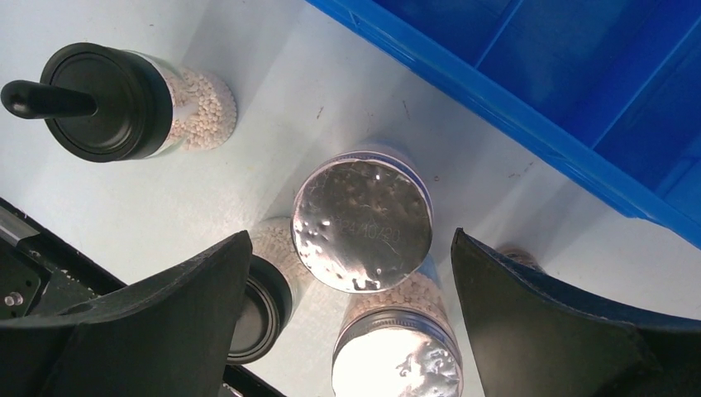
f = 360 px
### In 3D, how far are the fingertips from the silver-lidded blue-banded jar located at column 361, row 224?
1.2 centimeters

